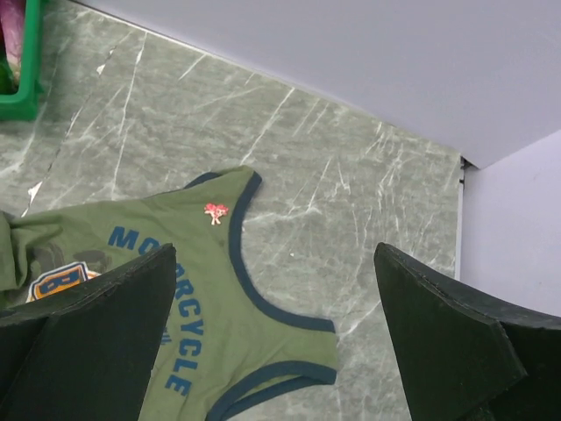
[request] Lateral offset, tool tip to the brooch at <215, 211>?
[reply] For the brooch at <215, 211>: 0.095 m to the left.
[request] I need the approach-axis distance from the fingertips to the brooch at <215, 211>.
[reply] Approximately 0.213 m.
